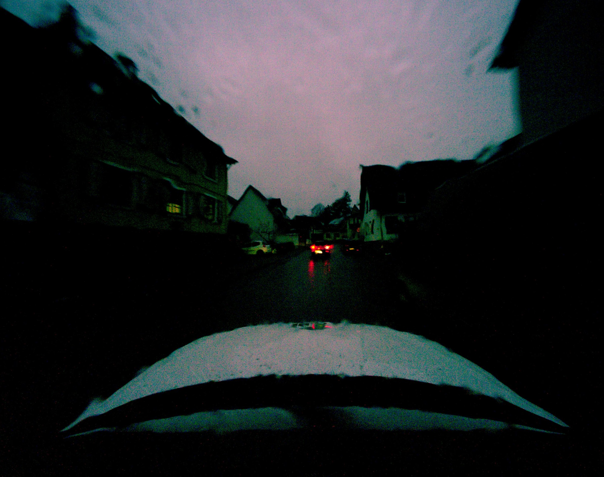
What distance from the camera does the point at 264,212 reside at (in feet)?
112

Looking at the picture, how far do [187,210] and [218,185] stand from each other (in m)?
3.95

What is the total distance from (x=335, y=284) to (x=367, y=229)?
2276cm

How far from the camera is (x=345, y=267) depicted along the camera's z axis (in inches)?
491

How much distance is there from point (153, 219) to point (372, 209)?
20.9m

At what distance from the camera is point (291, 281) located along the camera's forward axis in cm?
831

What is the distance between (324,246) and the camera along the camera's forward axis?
61.8 feet

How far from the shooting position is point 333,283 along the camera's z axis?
7890mm

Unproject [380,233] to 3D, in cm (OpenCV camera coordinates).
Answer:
(755, -35, 2306)

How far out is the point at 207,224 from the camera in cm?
1474

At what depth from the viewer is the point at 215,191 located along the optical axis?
616 inches

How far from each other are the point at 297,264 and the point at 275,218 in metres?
21.2

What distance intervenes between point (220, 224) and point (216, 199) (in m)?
1.74

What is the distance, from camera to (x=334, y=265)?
12957 mm

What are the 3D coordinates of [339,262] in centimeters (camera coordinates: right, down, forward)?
(218, 165, 1483)

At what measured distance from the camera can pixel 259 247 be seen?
21.0 metres

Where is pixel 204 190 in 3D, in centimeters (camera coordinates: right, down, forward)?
(-653, -296, 1448)

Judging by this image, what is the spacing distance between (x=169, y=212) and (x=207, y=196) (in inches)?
136
